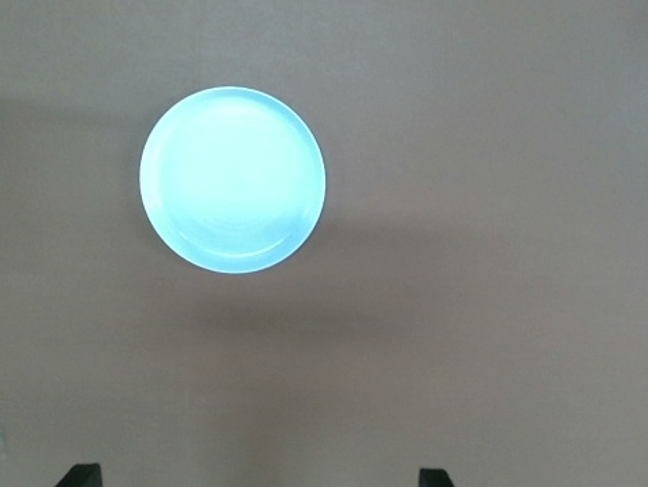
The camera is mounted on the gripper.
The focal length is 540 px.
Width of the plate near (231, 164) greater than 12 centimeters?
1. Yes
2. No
1.
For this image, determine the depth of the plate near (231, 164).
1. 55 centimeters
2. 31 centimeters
1.
